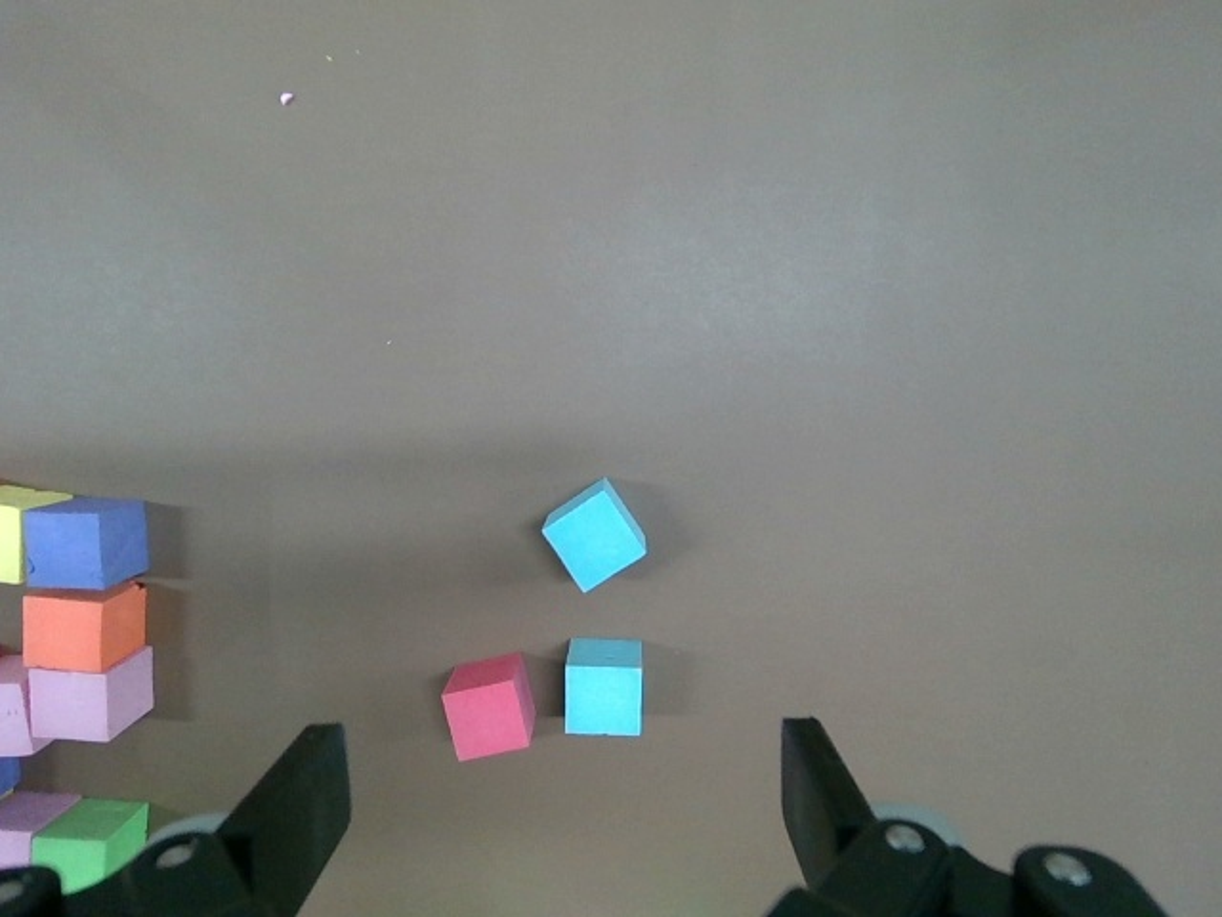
1. Could you tell me whether the red block @ (485,698) would fit into a gap 3 centimeters wide? Format: JSON
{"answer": false}
2. How much is the width of the light blue cube @ (596,535), in cm? Format: JSON
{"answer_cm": 6.5}
